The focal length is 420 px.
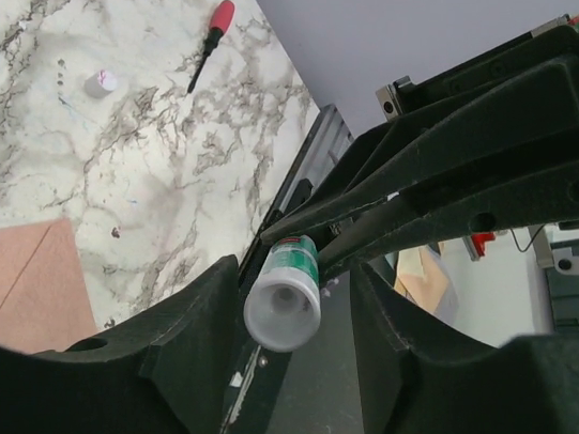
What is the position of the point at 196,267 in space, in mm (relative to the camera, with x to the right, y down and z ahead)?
(-98, 54, 452)

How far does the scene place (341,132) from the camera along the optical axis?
80.7 cm

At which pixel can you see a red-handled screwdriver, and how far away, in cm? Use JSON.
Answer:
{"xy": [211, 44], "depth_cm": 53.2}

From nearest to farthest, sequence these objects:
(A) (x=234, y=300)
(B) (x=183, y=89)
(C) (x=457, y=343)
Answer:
(C) (x=457, y=343) < (A) (x=234, y=300) < (B) (x=183, y=89)

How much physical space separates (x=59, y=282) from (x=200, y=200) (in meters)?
0.177

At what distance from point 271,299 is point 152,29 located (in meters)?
0.449

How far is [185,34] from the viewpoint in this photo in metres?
0.510

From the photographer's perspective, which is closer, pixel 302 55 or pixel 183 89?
pixel 183 89

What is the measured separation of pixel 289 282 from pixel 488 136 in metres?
0.085

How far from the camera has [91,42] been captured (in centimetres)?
40.2

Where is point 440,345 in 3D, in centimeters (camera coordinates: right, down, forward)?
(2.6, 2.2, 7.0)

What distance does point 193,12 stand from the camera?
529mm

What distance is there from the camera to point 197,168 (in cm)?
48.2

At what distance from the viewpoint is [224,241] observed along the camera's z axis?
49.5 centimetres

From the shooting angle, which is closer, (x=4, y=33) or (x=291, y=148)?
(x=4, y=33)

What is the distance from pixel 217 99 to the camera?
534mm

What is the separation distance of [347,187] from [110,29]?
370 millimetres

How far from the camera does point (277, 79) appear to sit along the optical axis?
2.165 feet
